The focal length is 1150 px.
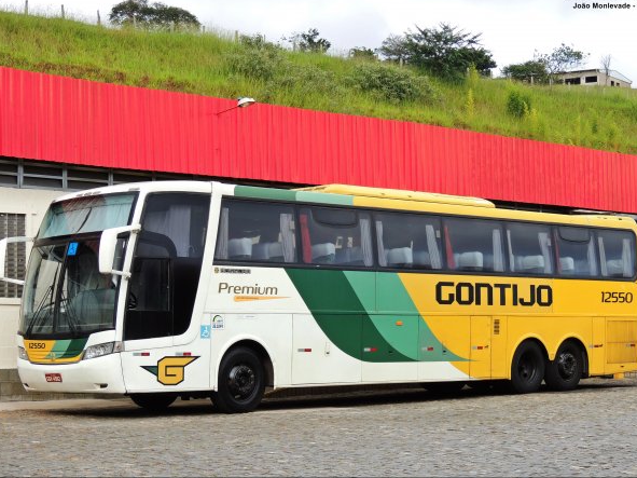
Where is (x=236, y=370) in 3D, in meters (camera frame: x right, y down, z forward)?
(-1.22, 1.96, 17.13)

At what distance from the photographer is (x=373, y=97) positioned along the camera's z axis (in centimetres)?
4365

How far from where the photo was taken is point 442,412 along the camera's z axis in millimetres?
16452

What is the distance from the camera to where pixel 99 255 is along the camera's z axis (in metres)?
15.5

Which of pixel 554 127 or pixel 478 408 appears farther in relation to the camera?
pixel 554 127

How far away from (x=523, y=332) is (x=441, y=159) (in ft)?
27.2

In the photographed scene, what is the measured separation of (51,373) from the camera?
16124mm

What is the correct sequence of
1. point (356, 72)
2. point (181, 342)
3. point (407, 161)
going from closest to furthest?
1. point (181, 342)
2. point (407, 161)
3. point (356, 72)

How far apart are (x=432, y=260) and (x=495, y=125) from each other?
24524mm

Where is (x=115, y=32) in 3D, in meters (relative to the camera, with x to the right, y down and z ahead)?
(-7.25, -7.36, 41.18)

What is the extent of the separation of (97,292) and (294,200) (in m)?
3.62

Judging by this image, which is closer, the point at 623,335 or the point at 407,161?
the point at 623,335

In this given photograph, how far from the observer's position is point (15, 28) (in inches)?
1443

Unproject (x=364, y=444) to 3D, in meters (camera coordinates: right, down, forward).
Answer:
(0.49, 2.16, 12.09)

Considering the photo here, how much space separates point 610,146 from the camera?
48.0 m

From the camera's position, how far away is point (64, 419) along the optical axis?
1578cm

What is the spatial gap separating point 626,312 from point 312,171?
24.6 ft

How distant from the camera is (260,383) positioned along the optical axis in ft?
57.1

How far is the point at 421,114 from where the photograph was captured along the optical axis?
132 feet

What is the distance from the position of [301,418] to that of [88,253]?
3832 mm

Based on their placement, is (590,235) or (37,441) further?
(590,235)

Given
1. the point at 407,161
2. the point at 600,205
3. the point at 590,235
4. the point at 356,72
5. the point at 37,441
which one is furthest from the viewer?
the point at 356,72

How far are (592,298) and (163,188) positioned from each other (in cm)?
1021
